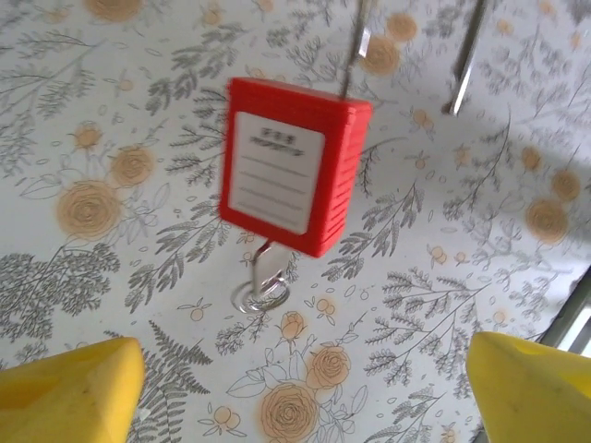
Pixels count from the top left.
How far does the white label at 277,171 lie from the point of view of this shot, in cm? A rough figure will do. 10 centimetres, roughly.
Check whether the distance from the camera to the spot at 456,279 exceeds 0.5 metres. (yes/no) no
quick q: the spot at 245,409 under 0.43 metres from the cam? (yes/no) yes
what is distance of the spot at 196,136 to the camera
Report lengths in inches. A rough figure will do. Somewhere near 11 inches.
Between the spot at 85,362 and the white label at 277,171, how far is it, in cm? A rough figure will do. Around 6 centimetres, point to point.
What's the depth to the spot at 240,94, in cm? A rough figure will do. I'd say 10 centimetres.
